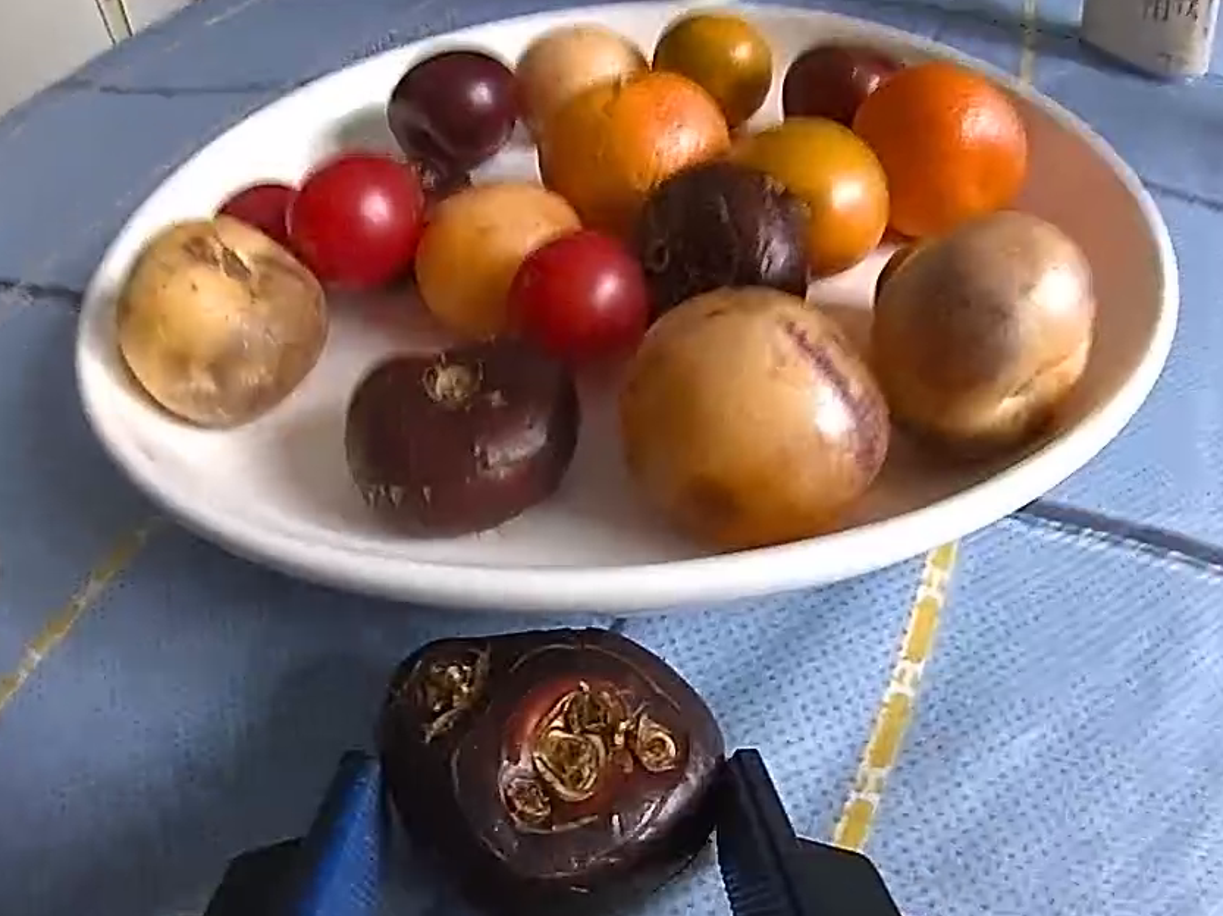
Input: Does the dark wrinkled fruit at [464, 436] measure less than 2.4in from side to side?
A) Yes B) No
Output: A
